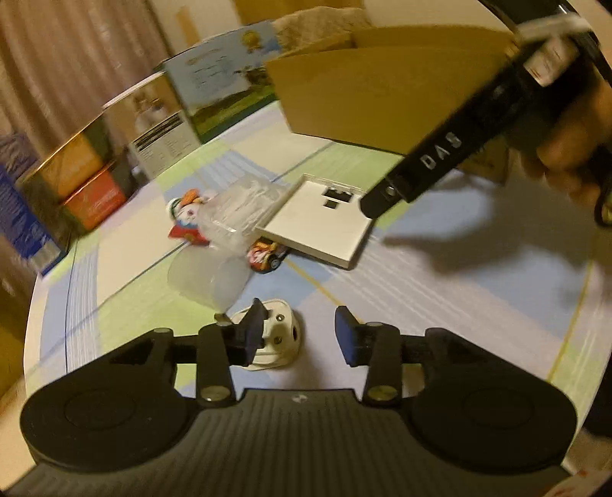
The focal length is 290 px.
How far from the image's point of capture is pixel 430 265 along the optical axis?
191 millimetres

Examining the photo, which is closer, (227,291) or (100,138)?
(227,291)

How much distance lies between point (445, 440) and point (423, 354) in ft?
0.135

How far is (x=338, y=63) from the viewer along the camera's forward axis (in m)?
0.264

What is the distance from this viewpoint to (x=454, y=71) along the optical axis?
17.9 centimetres

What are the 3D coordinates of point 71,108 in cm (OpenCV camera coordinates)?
(-110.5, -64.8, 93.8)

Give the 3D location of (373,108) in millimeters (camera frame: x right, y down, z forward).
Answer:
(80, -146, 280)

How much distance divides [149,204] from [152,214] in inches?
1.58

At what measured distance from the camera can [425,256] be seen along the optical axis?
0.199m

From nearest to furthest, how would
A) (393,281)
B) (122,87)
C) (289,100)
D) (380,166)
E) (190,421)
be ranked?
1. (190,421)
2. (393,281)
3. (380,166)
4. (289,100)
5. (122,87)

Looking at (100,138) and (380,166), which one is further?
(100,138)

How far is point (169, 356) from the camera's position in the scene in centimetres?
8.0

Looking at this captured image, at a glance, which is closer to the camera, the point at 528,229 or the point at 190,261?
the point at 528,229

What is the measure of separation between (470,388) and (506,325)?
0.396ft

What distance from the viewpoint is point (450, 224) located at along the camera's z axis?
0.211m

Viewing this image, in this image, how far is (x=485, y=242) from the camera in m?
0.186

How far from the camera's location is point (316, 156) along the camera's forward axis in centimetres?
36.0

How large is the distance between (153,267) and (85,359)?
139 millimetres

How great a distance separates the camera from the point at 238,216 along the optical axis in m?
0.249

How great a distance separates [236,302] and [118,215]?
358 millimetres

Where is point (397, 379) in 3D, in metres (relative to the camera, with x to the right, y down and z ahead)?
(0.026, 0.036, 0.066)

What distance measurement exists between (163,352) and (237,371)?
0.377ft

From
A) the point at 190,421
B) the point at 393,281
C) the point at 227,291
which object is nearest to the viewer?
the point at 190,421
